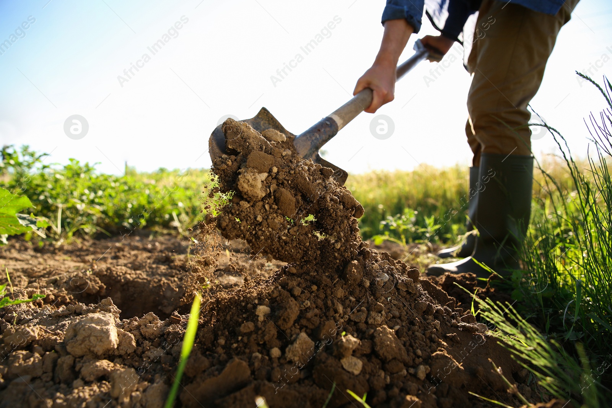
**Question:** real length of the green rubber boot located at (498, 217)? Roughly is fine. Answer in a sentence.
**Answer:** Measured end to end, the green rubber boot located at (498, 217) is approximately 332 mm.

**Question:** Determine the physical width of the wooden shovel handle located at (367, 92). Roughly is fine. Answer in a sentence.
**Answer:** Side to side, the width of the wooden shovel handle located at (367, 92) is about 33 mm.

